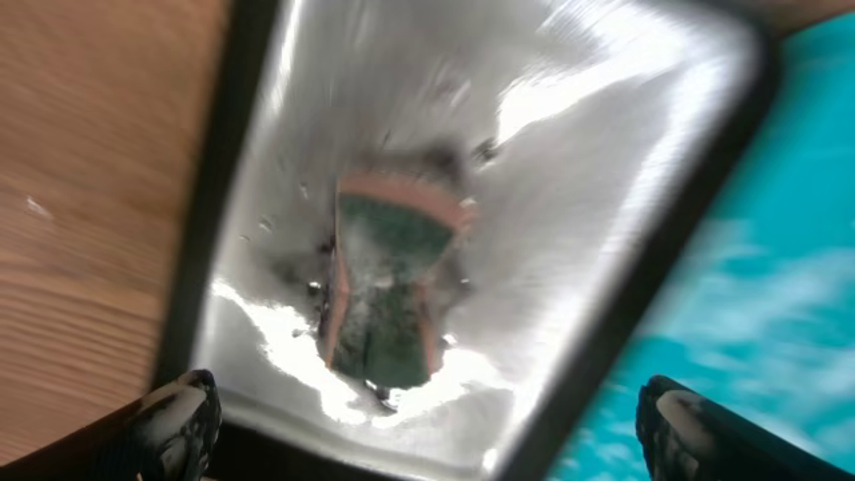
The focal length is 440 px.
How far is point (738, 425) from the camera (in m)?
0.07
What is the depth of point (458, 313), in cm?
20.9
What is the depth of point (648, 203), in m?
0.19
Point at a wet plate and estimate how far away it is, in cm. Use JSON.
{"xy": [575, 95], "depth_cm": 17.5}
